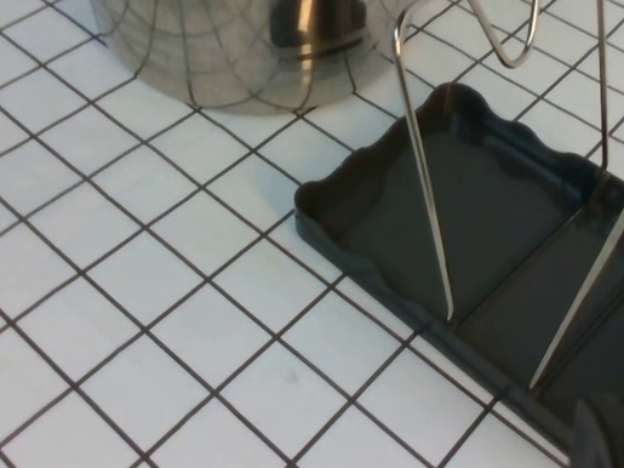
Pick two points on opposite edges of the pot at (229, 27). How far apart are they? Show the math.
Actual size ≈ 17.5 cm
Edge pixels: (98, 28), (391, 28)
Apparent size = 391 − 98 = 293 px
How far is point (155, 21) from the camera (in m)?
0.395
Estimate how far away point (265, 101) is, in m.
0.436
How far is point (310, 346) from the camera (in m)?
0.354
